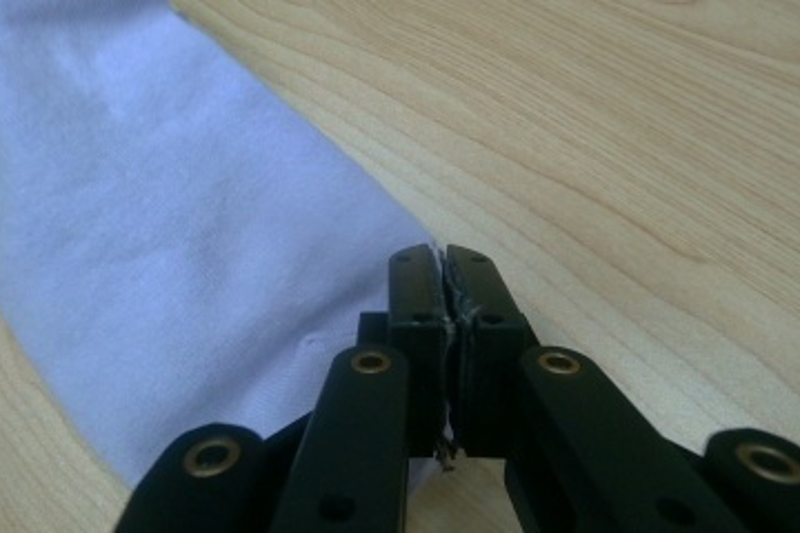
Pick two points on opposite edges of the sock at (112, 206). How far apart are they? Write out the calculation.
Actual size ≈ 9.8 cm
Endpoints: (9, 323), (238, 65)
Size in the image = sqrt((238 - 9)^2 + (323 - 65)^2) = 345 px
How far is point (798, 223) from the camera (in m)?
0.137
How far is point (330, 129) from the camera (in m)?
0.152
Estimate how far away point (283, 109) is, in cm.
14.6
